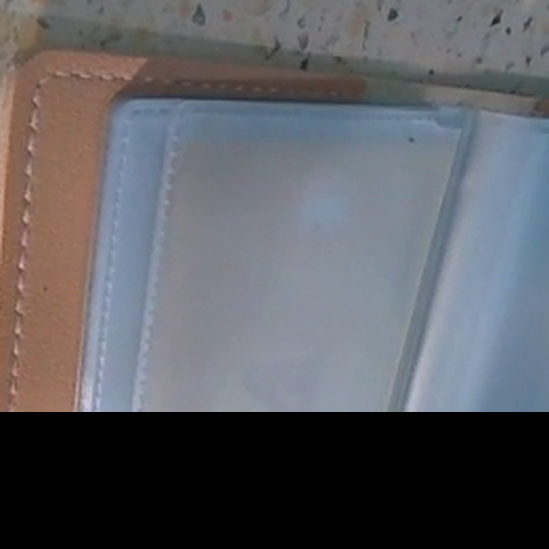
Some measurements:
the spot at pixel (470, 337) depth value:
0.159 metres
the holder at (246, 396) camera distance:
0.123 metres
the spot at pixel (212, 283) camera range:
0.113 metres
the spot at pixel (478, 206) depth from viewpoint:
0.147 metres
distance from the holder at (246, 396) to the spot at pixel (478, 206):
0.054 metres
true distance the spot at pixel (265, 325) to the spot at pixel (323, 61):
0.041 metres
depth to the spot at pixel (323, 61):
0.129 metres
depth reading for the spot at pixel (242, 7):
0.116 metres
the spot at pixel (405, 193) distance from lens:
0.131 metres
